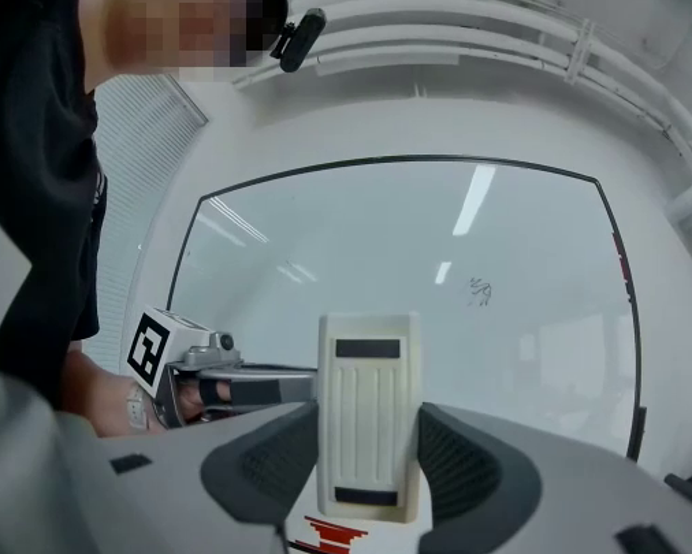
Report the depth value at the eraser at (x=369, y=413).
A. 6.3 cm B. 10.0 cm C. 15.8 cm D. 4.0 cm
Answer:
B
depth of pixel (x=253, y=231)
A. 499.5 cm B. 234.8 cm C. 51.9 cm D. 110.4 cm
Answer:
C
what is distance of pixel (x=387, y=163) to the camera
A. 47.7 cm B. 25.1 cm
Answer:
A
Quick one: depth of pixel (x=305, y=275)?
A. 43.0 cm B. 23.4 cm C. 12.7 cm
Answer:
A
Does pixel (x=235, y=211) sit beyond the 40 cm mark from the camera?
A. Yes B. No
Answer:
A
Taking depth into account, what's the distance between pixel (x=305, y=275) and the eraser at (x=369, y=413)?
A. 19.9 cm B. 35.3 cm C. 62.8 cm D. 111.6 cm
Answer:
B
